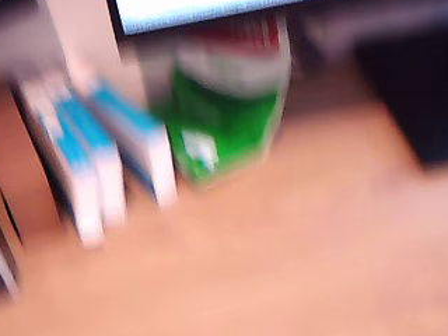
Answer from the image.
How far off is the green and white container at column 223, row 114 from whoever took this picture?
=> 47.7 cm
